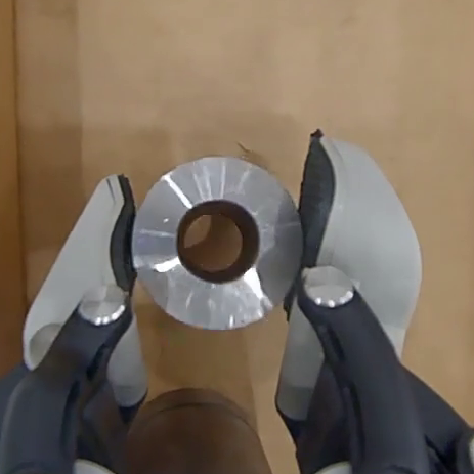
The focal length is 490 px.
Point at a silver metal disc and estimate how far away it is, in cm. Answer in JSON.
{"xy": [235, 192], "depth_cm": 11.4}
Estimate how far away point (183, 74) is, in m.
0.156
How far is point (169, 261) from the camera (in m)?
0.111
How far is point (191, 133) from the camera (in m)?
0.158
